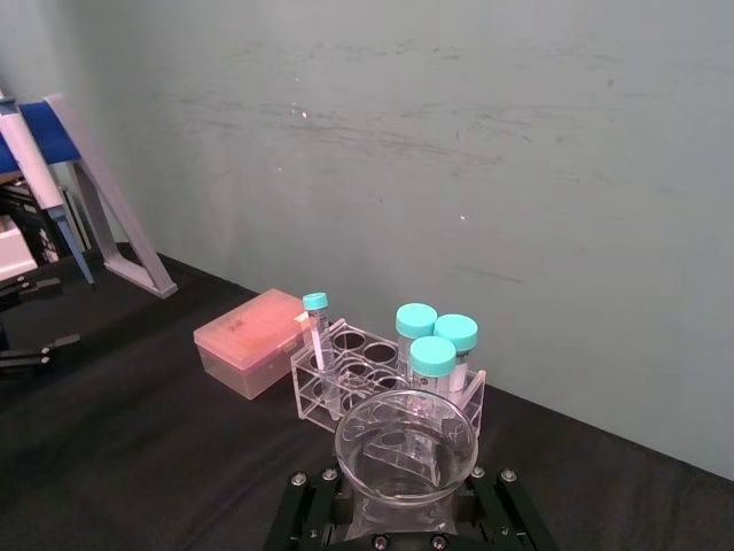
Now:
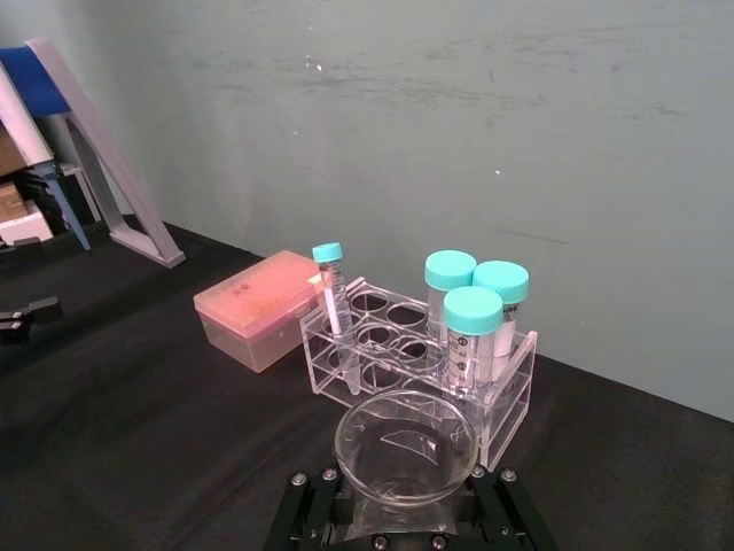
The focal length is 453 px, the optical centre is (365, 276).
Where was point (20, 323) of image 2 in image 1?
[48, 358]
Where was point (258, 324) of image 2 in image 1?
[252, 358]
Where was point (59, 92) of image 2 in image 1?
[71, 142]
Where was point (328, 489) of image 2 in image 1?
on the gripper
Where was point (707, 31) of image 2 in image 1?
[629, 118]
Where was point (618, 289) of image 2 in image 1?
[565, 324]
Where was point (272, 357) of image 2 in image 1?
[262, 386]
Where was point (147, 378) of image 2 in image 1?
[150, 403]
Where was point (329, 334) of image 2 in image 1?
[315, 369]
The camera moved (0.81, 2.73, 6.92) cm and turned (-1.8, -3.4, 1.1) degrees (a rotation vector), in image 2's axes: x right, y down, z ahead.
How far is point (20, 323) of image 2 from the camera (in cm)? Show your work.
Match in image 1: (48, 358)
Lens distortion: small
With the camera's turn undone = (48, 358) rotated by (1.8, 3.4, -1.1) degrees = (89, 346)
Parallax in x = 89 - 20 = 69 px
Pixels from centre = 89 - 365 = -276 px
Depth = (focal length * move right - pixels from centre * move ahead) / parallax = (453 * 0.81 - (-276) * 6.92) / 69 = (366.93 - (-1909.92)) / 69 = 2276.85 / 69 = 33.0 cm
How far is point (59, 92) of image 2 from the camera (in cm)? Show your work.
Match in image 1: (71, 142)
Lens distortion: small
With the camera's turn undone = (71, 142) rotated by (1.8, 3.4, -1.1) degrees = (103, 137)
Parallax in y = 137 - 92 = 45 px
Pixels from centre = 137 - 276 = -139 px
Depth = (focal length * move down - pixels from centre * move ahead) / parallax = (453 * 2.73 - (-139) * 6.92) / 45 = (1236.69 - (-961.88)) / 45 = 2198.57 / 45 = 48.9 cm
